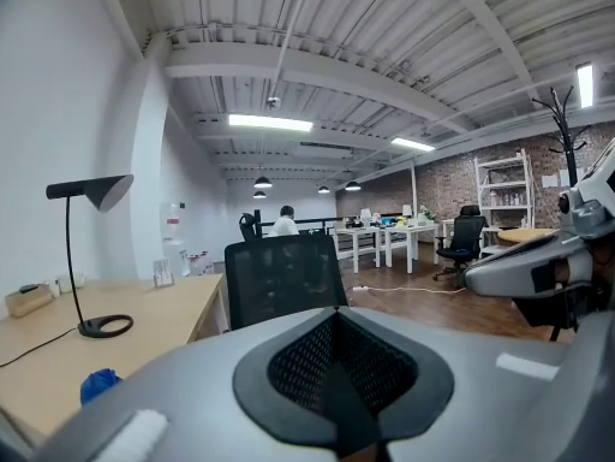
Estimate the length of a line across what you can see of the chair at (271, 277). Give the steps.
Actual size ~ 48.2 cm
Endpoints: (229, 287), (338, 263)
Size in pixels = sqrt((338 - 229)**2 + (287 - 263)**2) = 112 px
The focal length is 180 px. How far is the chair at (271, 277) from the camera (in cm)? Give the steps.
Distance from the camera = focal length * actual size / size in pixels = 180 * 48.2 / 112 = 77.5 cm
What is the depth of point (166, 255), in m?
1.574
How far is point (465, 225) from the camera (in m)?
2.510
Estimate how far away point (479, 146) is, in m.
3.476
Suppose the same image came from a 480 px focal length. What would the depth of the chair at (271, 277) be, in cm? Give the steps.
Distance from the camera = focal length * actual size / size in pixels = 480 * 48.2 / 112 = 206.6 cm
